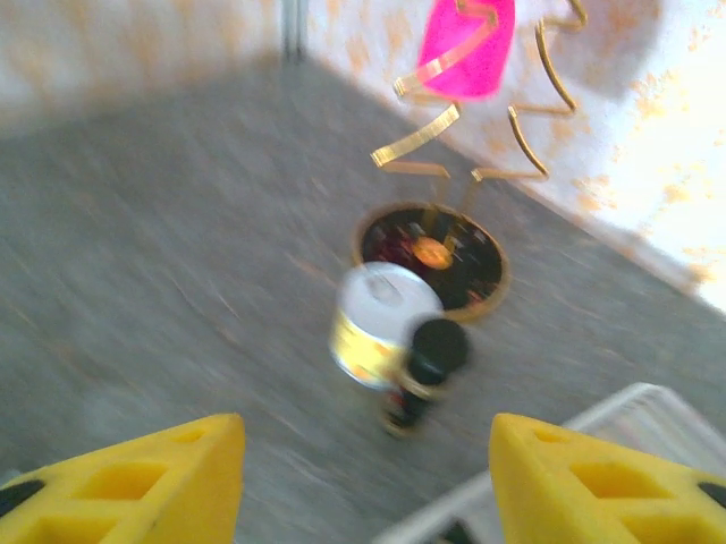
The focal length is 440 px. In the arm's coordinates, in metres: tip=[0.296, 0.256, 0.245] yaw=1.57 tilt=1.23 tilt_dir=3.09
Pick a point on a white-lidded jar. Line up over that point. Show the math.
White-lidded jar: at (381, 319)
Spot straight below the gripper: below the picture
Error right in the picture: about 0.034 m
Error up in the picture: about 0.161 m
Picture right, in the arm's axes = (cos(yaw), sin(yaw)) = (cos(1.57), sin(1.57)) = (0.001, 1.000)
Picture up, in the arm's axes = (-sin(yaw), cos(yaw)) = (-1.000, 0.001)
Move = error right * picture right + error up * picture up = 0.034 * (0.001, 1.000) + 0.161 * (-1.000, 0.001) = (-0.161, 0.034) m
Target = tip + move = (0.296, 0.256) + (-0.161, 0.034) = (0.135, 0.290) m
Distance to move = sqrt((-0.161)^2 + 0.034^2) = 0.165 m
Already lined up (within 0.02 m)? 0.165 >= 0.02, so no
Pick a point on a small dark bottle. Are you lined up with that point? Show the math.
Small dark bottle: at (425, 370)
Spot straight below the gripper: below the picture
Error right in the picture: about 0.053 m
Error up in the picture: about 0.100 m
Picture right, in the arm's axes = (cos(yaw), sin(yaw)) = (cos(1.57), sin(1.57)) = (0.001, 1.000)
Picture up, in the arm's axes = (-sin(yaw), cos(yaw)) = (-1.000, 0.001)
Move = error right * picture right + error up * picture up = 0.053 * (0.001, 1.000) + 0.100 * (-1.000, 0.001) = (-0.100, 0.053) m
Target = tip + move = (0.296, 0.256) + (-0.100, 0.053) = (0.196, 0.309) m
Distance to move = sqrt((-0.100)^2 + 0.053^2) = 0.113 m
Lined up (within 0.02 m)? 0.113 >= 0.02, so no
